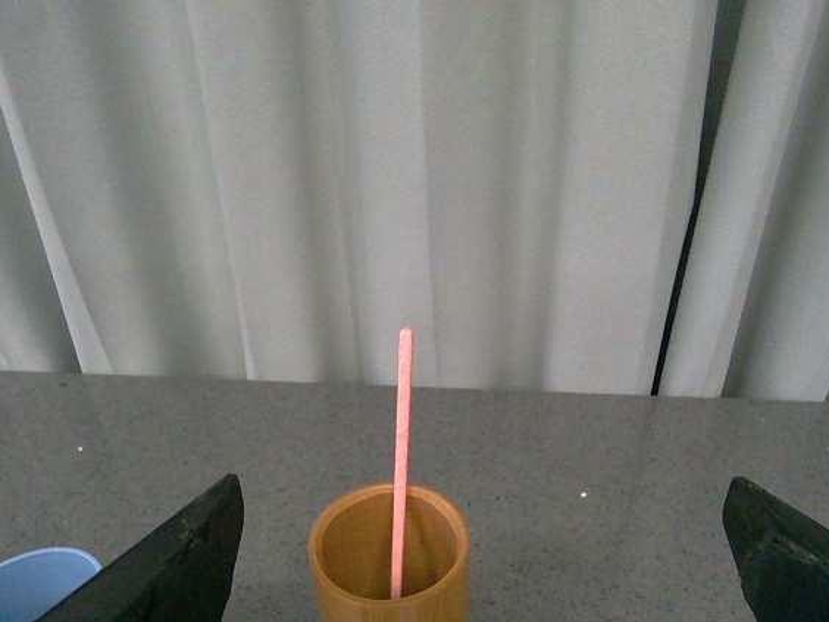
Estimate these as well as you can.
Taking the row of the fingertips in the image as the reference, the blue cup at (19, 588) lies below it.
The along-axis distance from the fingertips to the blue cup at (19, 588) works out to 130 millimeters.
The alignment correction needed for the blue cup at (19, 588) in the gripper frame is 224 millimeters to the left and 191 millimeters down.
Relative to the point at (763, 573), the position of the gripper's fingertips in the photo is higher.
